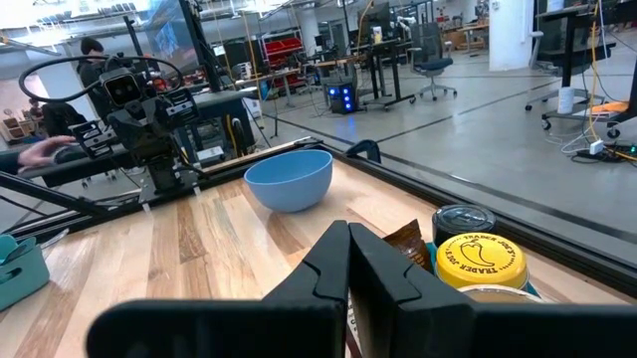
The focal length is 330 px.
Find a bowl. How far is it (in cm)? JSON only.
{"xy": [300, 182], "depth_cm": 48.6}
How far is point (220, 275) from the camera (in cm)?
41.6
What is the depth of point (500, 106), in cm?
414.7
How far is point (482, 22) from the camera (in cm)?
554.7
